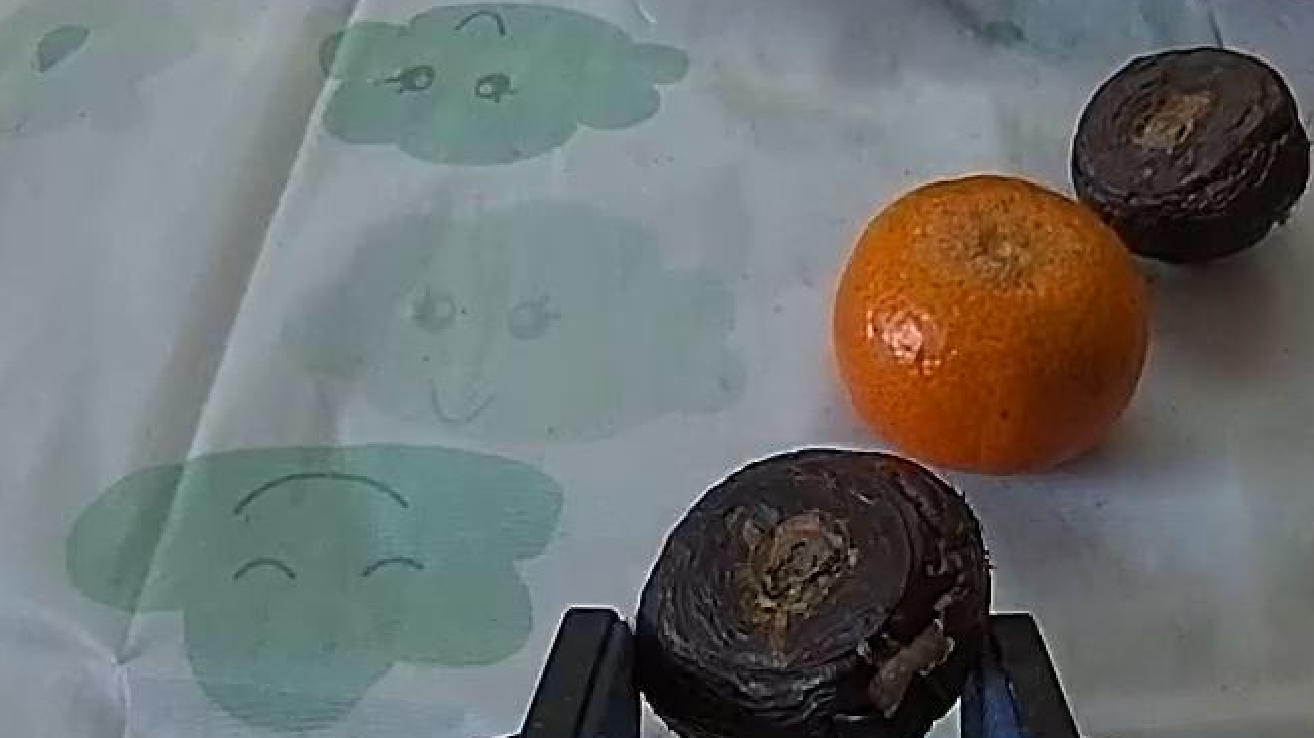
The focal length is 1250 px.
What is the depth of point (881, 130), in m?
0.21
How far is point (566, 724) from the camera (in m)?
0.09
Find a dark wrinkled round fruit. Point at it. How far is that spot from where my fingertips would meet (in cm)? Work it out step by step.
Where the fingertips would meet: at (792, 645), depth ~ 13.1 cm
Dark wrinkled round fruit: at (814, 609), depth ~ 11.2 cm
Ahead = object depth - fingertip depth = 11.2 - 13.1 = -1.9 cm
Right of the fingertips ~ 0.2 cm
Down from the fingertips ~ -0.8 cm
Distance = sqrt(ahead**2 + right**2 + down**2) = sqrt((-1.9)**2 + 0.2**2 + (-0.8)**2) = 2.1 cm
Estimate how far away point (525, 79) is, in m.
0.22
